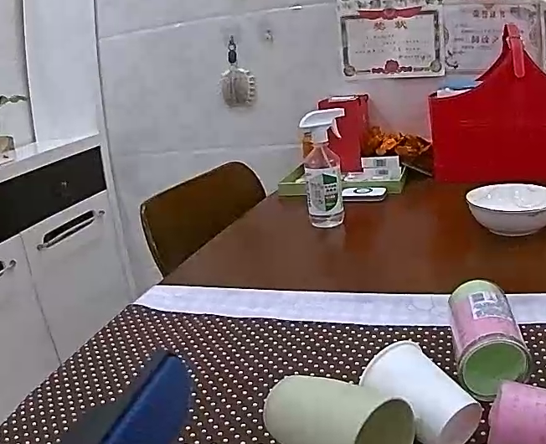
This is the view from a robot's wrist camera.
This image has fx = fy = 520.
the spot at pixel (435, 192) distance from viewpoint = 111.0cm
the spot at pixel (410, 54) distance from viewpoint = 130.7cm
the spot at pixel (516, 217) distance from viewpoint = 76.8cm
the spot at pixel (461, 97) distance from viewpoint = 111.0cm
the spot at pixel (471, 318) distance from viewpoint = 46.1cm
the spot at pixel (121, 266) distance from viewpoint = 180.2cm
